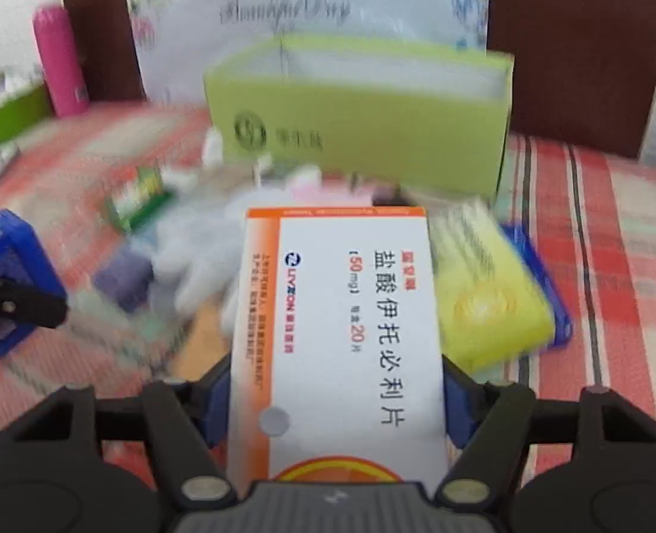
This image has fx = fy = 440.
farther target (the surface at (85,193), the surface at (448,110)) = the surface at (85,193)
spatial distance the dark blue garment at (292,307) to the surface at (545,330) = dark blue garment not found
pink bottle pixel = (61,57)
